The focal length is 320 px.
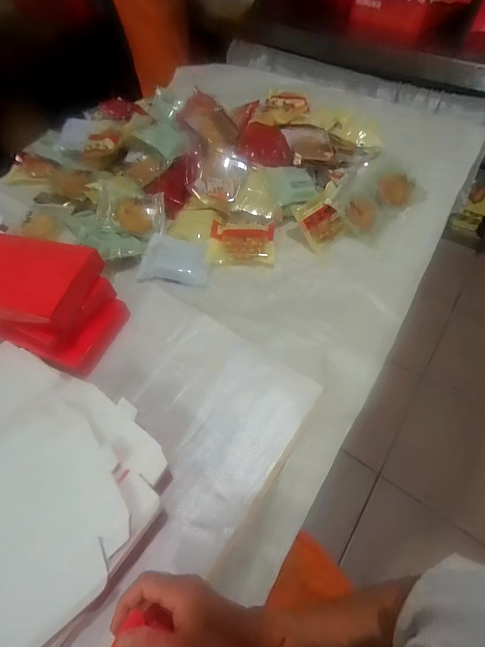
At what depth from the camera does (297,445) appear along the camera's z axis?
0.432 m

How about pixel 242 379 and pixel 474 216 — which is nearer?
pixel 242 379

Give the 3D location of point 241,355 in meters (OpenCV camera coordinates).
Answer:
(-0.002, 0.051, 0.505)

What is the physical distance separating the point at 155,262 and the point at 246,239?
0.596ft

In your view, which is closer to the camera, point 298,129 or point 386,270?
point 386,270

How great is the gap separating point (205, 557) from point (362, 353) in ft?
1.143

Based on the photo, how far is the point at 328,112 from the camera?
0.890m

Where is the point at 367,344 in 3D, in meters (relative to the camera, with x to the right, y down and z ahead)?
(0.201, 0.033, 0.509)

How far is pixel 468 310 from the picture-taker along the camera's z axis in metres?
1.517

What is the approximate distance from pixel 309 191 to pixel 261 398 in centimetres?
44.7

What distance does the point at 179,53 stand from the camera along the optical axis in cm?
141.5

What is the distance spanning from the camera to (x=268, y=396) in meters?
0.465

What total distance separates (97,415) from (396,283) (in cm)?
53.2

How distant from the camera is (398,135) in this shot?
89.8 cm

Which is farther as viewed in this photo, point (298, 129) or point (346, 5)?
point (346, 5)

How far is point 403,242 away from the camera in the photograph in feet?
2.046

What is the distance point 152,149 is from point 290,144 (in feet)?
1.003

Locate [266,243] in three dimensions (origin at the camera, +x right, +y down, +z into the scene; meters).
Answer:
(0.046, -0.157, 0.617)

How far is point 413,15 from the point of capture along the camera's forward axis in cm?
125.9

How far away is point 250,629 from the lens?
27.0cm

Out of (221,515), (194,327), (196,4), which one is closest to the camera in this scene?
(221,515)

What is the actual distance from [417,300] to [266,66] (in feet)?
4.331

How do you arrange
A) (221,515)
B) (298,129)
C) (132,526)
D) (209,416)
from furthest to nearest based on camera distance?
(298,129) > (209,416) > (221,515) > (132,526)
